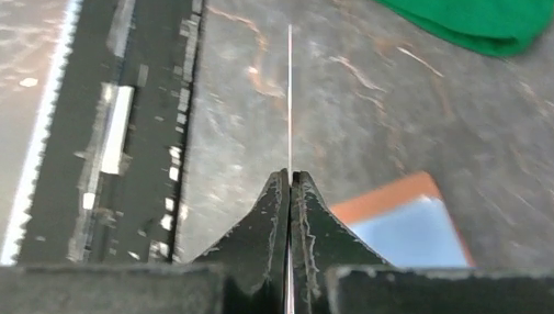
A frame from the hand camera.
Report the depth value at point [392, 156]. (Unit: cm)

29

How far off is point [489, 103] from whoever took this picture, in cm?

28

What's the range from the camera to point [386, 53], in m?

0.31

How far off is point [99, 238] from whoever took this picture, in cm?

32

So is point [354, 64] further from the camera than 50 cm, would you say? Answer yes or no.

no

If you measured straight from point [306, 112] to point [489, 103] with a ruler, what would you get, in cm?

11

